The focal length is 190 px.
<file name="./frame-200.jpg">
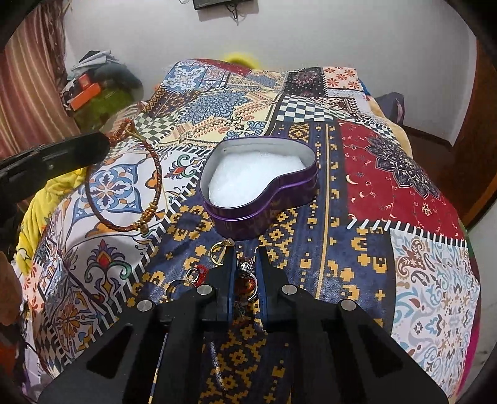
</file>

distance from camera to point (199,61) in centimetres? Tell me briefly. Somewhere near 55.2 cm.
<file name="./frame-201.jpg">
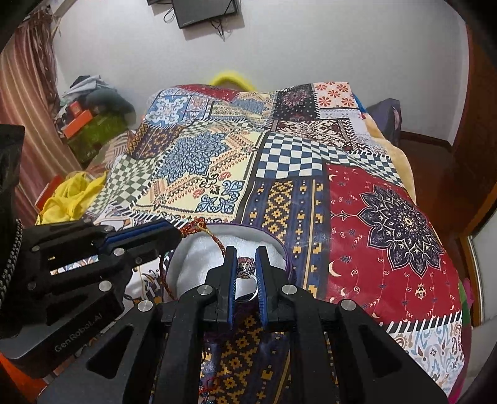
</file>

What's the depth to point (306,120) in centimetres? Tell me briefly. Roughly 48.5 cm from the viewpoint.
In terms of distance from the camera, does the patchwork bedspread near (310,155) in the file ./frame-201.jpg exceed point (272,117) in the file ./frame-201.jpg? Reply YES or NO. NO.
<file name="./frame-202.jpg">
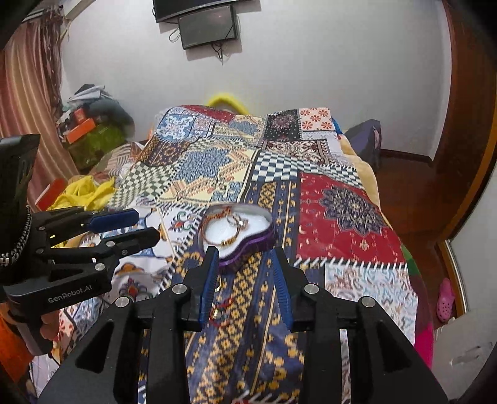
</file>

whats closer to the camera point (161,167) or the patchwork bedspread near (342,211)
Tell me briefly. The patchwork bedspread near (342,211), it seems.
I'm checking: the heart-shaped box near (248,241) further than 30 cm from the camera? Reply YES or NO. NO.
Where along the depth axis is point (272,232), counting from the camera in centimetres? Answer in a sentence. The depth is 22.9 cm.
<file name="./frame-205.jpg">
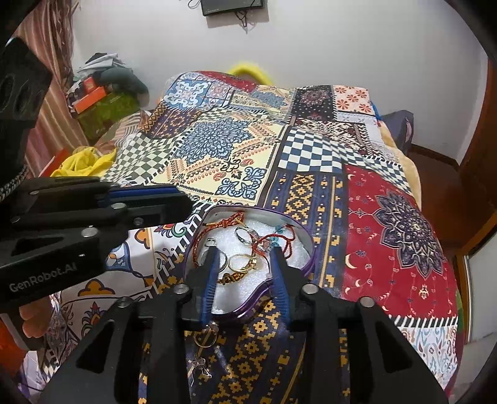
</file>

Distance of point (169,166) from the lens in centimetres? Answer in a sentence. It's roughly 28.5 cm from the lens.
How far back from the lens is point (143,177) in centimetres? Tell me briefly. Looks like 26.7 cm.
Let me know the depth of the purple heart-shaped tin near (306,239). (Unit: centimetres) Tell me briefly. Roughly 13.3 cm from the viewpoint.
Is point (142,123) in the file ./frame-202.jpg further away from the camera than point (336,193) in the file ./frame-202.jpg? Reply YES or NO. YES.
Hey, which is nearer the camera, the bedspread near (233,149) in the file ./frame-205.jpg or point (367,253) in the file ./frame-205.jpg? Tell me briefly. Should be point (367,253) in the file ./frame-205.jpg.
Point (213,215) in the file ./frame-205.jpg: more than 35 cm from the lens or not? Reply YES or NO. NO.
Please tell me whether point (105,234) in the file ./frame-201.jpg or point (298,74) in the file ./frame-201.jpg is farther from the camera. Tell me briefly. Farther: point (298,74) in the file ./frame-201.jpg
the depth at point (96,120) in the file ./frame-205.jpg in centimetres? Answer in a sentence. It's about 110.9 cm away.
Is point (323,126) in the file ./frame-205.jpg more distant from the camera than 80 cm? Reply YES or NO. NO.
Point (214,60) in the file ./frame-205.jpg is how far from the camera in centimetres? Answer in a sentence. Point (214,60) in the file ./frame-205.jpg sits about 106.8 cm away.
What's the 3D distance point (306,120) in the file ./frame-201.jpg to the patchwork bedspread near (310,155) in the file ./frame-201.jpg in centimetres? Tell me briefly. Approximately 30.7 cm.
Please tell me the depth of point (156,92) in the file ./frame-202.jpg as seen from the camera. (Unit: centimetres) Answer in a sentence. I'd say 127.8 cm.
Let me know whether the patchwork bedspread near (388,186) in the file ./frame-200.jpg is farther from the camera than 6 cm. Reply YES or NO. YES.
